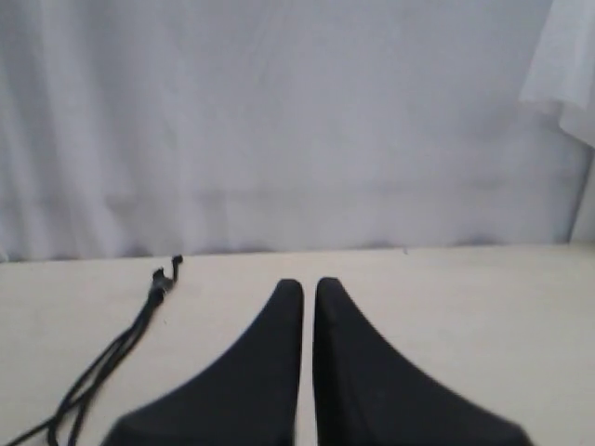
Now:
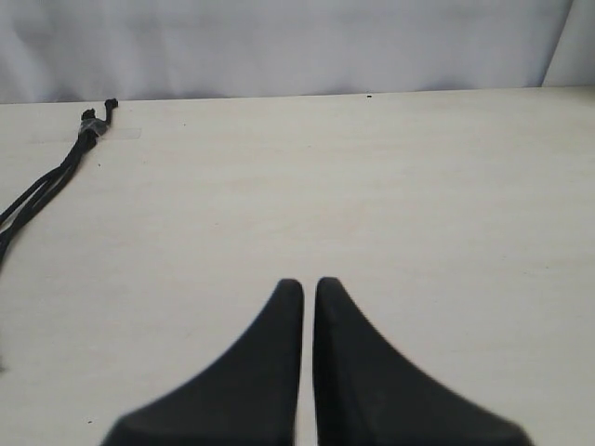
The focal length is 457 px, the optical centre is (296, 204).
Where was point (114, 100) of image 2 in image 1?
[180, 257]
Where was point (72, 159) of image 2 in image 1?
[143, 317]
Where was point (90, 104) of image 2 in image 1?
[160, 261]
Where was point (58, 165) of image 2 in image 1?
[130, 325]
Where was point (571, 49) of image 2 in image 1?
[593, 211]
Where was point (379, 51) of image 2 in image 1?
[412, 213]
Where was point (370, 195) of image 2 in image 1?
hidden
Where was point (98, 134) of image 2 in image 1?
[165, 290]
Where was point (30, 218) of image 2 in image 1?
[106, 377]
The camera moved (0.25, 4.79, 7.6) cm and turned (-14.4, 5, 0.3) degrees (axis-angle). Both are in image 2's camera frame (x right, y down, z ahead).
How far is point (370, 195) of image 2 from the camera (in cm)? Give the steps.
Match in image 1: hidden, so can't triangulate
Depth ≈ 47.7 cm
